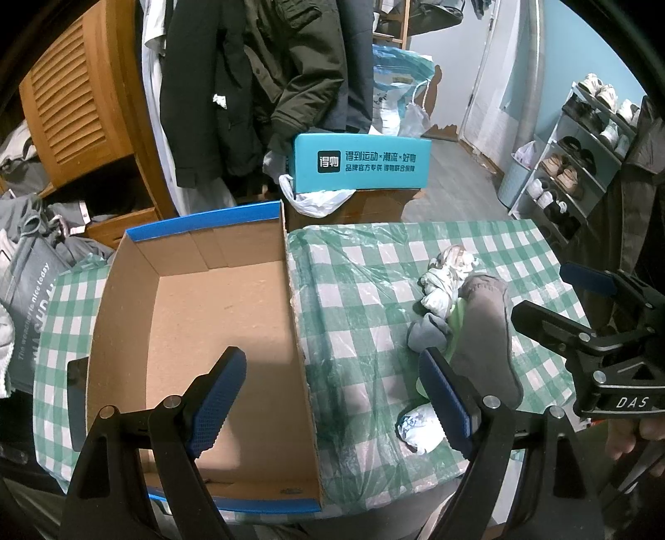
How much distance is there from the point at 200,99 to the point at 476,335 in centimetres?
64.1

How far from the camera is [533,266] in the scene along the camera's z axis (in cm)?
42.3

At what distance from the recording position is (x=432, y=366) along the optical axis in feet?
0.31

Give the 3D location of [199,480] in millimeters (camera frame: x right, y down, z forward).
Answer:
(-33, 50, 42)

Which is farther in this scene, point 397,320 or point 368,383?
point 397,320

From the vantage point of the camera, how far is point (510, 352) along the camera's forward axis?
252 mm

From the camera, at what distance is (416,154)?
1.810 ft

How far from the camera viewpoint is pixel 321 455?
0.23m

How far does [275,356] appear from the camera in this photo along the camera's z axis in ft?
0.97

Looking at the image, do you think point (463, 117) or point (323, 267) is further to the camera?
point (463, 117)

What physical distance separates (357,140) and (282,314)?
1.341 feet

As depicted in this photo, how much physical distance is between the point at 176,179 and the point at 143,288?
338mm

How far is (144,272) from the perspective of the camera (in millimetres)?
299

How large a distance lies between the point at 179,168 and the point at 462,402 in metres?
0.64

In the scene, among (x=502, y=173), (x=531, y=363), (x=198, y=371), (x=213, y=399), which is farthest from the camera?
(x=502, y=173)

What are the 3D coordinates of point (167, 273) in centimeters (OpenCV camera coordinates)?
(-25.6, -1.1, 34.1)

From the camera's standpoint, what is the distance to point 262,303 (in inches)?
13.11

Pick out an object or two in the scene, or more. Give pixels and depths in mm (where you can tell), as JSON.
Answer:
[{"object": "grey bag", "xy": [29, 290]}, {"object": "shoe rack", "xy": [582, 158]}, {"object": "empty cardboard box", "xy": [208, 332], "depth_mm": 306}, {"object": "grey sock", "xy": [484, 340], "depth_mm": 257}]
